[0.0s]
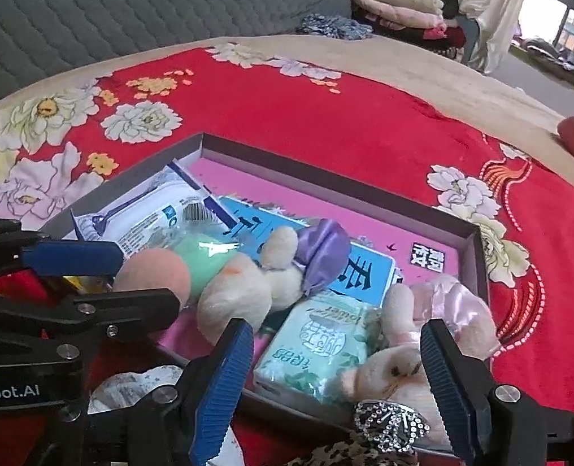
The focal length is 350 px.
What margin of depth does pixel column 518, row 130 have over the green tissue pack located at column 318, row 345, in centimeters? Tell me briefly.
Close to 55.6 cm.
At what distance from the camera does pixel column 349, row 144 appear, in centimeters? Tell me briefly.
43.4 cm from the camera.
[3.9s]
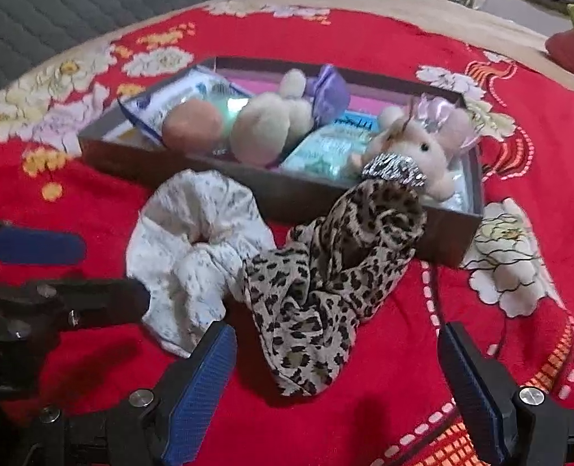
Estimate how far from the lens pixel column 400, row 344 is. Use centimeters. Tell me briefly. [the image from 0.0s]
15.8 cm, roughly.
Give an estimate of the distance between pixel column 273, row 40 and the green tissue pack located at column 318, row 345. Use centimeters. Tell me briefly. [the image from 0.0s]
Around 95.3 cm.
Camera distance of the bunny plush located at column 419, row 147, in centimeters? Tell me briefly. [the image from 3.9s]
About 17.1 cm.
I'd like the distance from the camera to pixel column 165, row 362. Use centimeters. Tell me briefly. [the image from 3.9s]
Around 15.0 cm.
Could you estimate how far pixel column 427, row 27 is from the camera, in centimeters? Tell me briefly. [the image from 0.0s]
Around 145.2 cm.
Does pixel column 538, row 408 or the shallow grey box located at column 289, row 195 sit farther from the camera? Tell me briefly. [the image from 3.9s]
It would be the shallow grey box located at column 289, row 195.
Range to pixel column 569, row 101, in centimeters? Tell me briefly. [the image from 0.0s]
Approximately 189.3 cm.
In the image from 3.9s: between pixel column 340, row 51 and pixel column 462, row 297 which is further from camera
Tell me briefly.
Pixel column 340, row 51 is the more distant one.
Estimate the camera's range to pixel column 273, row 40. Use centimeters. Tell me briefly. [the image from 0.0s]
About 90.1 cm.
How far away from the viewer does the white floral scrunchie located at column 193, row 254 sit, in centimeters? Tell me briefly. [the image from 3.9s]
16.5 cm or so.
